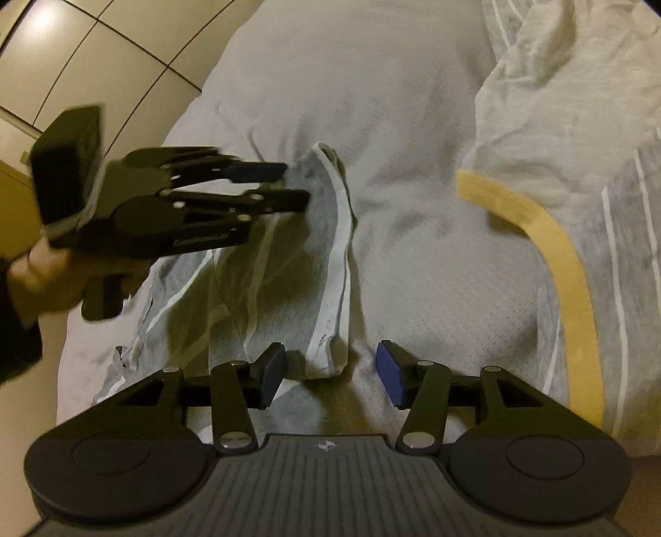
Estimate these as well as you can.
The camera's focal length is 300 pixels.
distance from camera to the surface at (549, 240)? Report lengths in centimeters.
Looks like 10.7 cm.
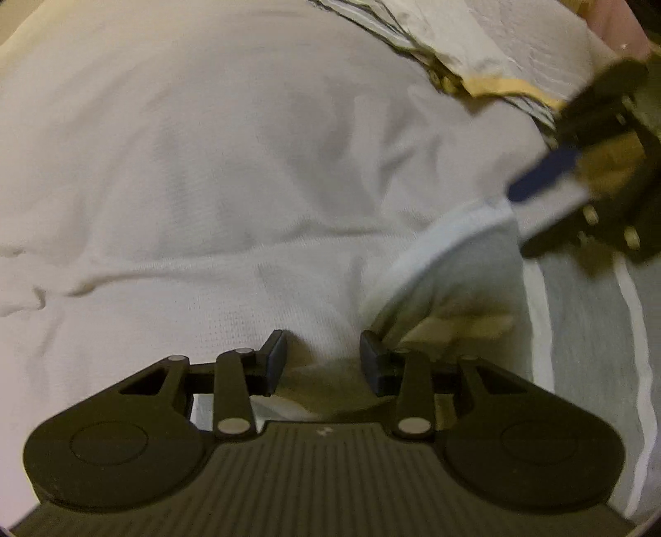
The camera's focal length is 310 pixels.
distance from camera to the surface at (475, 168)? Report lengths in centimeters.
Looks like 17.5 cm.
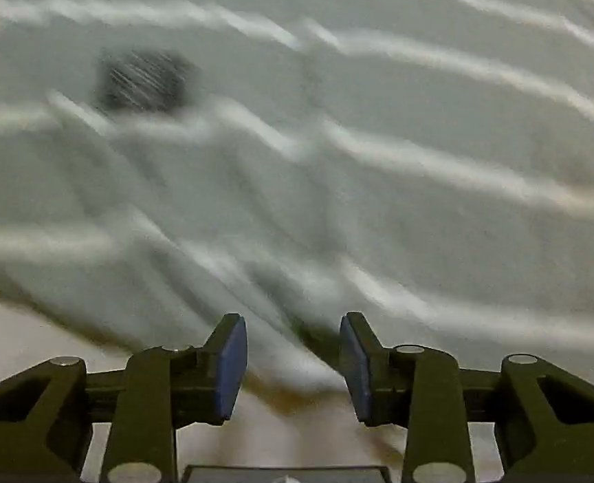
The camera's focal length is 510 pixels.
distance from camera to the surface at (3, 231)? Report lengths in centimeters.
Looks like 22.1 cm.
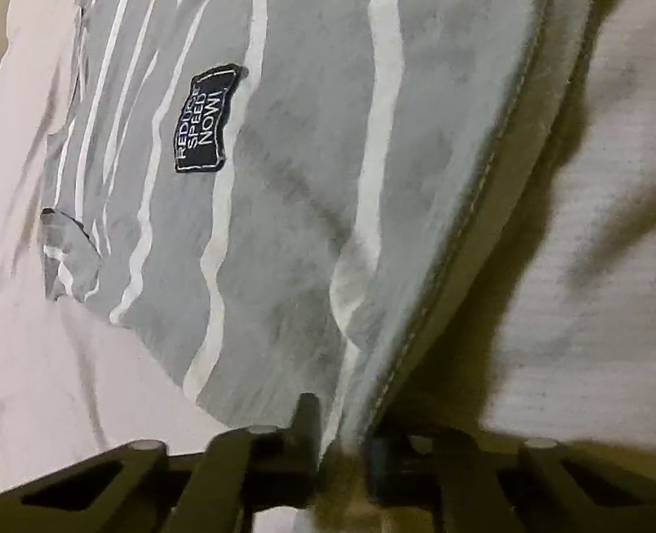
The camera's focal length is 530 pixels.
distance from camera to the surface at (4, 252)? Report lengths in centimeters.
Looks like 63.1 cm.
